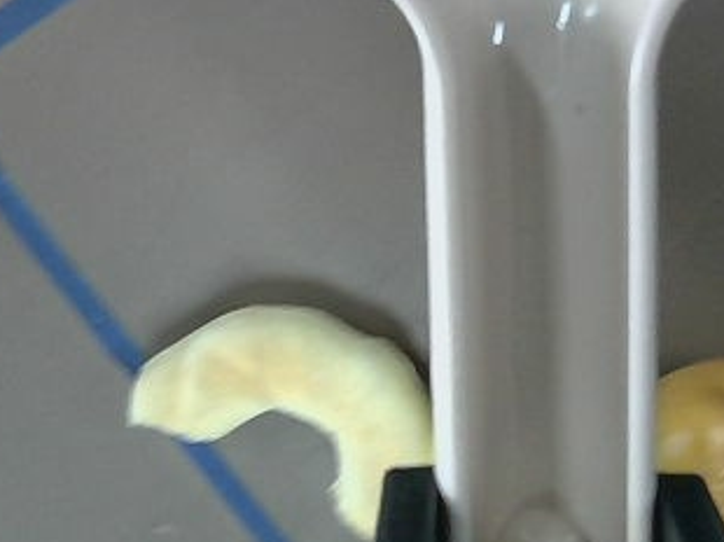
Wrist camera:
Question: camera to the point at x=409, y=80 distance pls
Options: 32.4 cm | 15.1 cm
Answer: 32.4 cm

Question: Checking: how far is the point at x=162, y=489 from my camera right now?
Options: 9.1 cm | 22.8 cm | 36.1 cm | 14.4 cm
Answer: 36.1 cm

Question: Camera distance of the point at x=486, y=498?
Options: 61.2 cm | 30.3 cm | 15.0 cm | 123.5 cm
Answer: 15.0 cm

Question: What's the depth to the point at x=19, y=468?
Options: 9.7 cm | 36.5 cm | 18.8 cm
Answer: 36.5 cm

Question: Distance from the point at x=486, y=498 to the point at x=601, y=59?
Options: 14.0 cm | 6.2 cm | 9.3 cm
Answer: 6.2 cm

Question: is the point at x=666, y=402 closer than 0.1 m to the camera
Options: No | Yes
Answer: No

